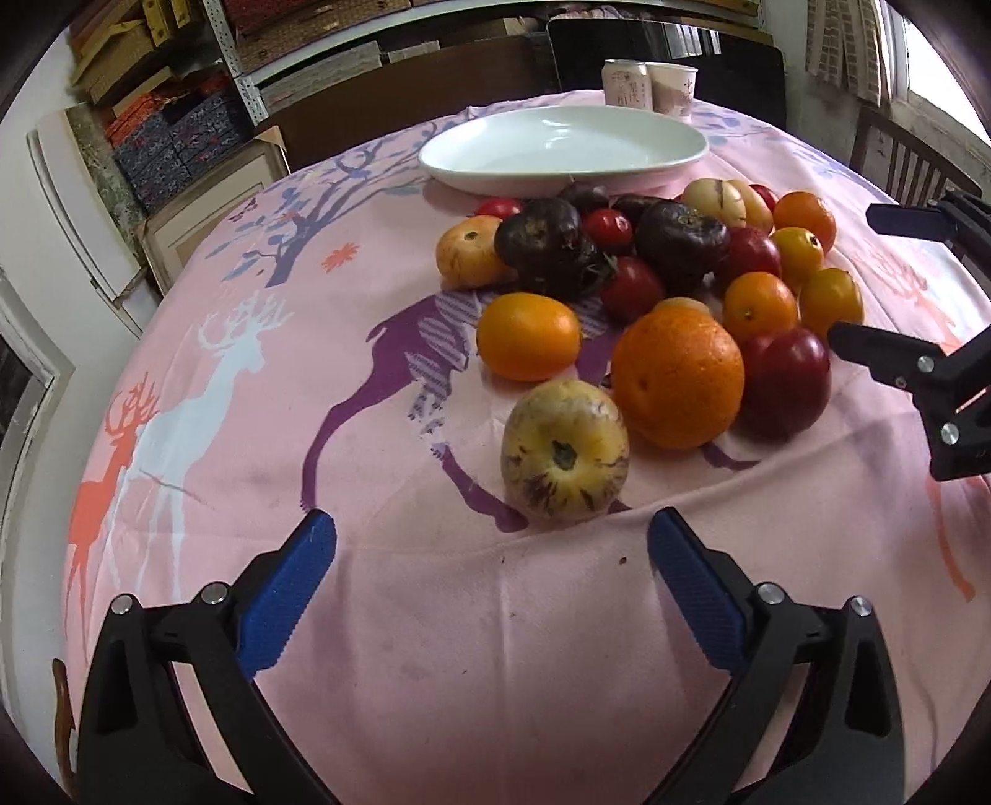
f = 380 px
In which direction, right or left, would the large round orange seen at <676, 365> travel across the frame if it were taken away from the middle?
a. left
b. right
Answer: b
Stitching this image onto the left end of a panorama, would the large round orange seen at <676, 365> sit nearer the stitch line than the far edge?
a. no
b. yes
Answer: b
